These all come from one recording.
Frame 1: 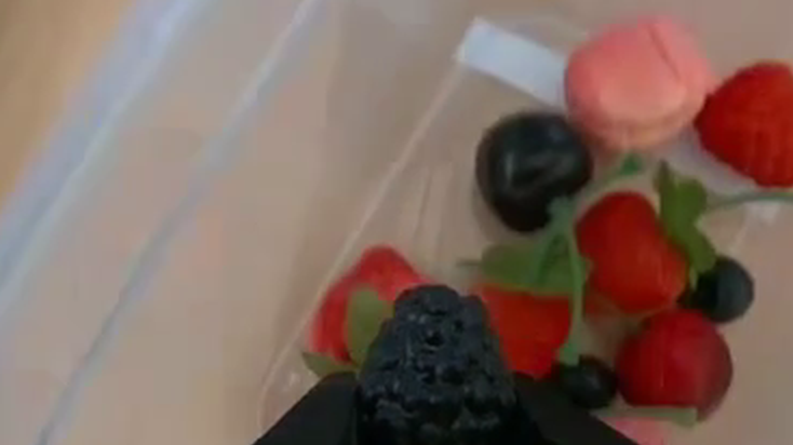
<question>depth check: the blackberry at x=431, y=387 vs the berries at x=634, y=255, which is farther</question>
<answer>The berries</answer>
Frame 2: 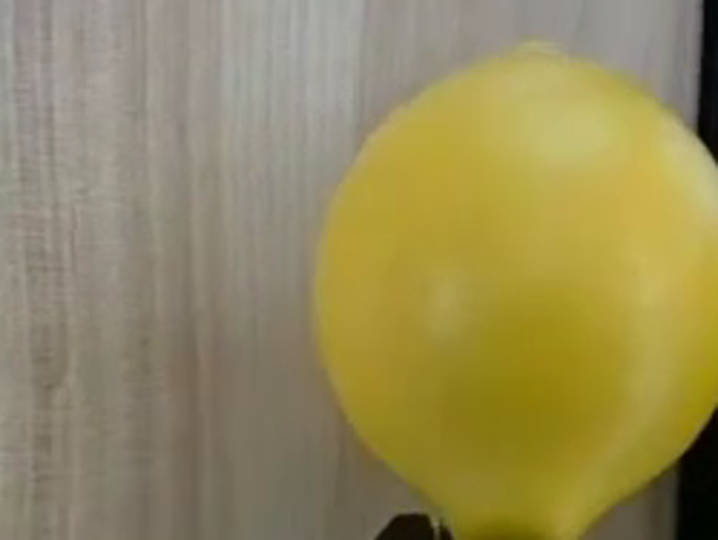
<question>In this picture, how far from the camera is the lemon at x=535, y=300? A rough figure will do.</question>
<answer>9 cm</answer>
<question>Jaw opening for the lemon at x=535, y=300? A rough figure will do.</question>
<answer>5 cm</answer>
